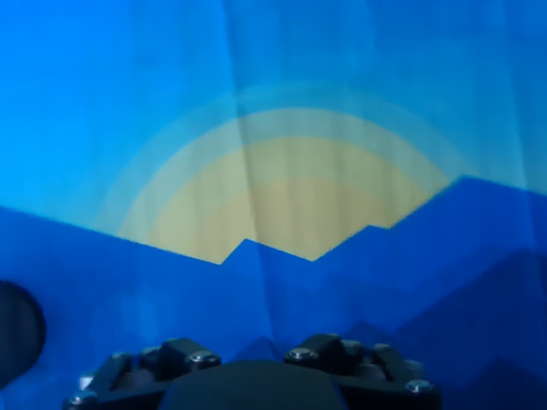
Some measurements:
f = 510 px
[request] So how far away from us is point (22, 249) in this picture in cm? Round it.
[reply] 41 centimetres.
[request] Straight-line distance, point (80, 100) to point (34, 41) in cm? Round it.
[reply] 6 centimetres.
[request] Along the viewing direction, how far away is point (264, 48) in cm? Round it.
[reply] 42 centimetres.
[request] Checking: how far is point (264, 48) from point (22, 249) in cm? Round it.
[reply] 25 centimetres.
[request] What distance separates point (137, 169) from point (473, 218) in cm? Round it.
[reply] 28 centimetres.
